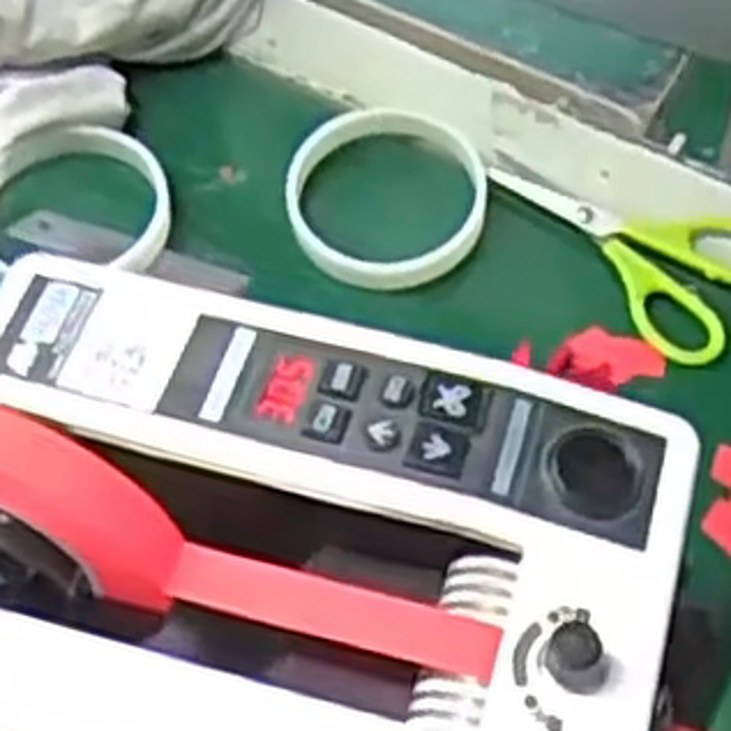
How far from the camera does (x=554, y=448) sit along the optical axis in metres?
0.407

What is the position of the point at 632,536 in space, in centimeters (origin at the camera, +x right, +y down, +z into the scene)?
(7.1, 4.5, 40.0)

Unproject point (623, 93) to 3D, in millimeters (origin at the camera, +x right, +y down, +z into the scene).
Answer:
(118, -124, 668)

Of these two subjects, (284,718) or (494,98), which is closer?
(284,718)

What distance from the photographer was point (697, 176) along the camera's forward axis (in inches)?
24.61

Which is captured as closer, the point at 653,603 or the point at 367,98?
the point at 653,603

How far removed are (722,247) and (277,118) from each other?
20.4 cm

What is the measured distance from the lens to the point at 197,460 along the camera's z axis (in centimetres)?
41.5

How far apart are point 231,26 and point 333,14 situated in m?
0.052

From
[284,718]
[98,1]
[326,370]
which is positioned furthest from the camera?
[98,1]

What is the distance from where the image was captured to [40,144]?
639mm

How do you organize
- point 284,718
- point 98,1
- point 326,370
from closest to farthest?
1. point 284,718
2. point 326,370
3. point 98,1

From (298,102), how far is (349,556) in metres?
0.289

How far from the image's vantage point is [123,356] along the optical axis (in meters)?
0.427

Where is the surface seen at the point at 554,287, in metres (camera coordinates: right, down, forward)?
(0.080, -0.033, 0.625)

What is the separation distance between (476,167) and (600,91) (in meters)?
0.081

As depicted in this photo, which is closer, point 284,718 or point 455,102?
point 284,718

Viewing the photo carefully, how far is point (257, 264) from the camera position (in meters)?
0.620

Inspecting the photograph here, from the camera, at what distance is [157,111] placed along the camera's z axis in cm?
65.6

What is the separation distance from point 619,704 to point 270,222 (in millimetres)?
303

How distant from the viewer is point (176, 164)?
25.27 inches

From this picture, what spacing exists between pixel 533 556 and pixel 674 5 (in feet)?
1.271

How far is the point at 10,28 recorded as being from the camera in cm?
62.5
